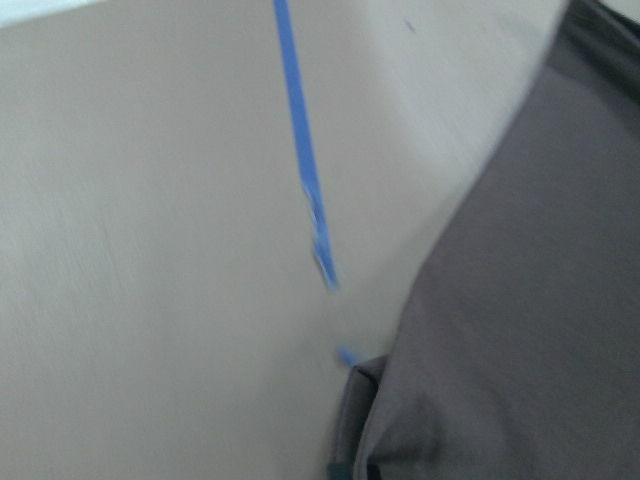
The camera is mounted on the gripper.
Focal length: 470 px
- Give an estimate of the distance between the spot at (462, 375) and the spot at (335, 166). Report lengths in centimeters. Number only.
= 12.8
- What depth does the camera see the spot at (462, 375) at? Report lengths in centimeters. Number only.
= 20.6
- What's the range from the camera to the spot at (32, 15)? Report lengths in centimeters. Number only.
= 35.7
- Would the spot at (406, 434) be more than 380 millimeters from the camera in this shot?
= no
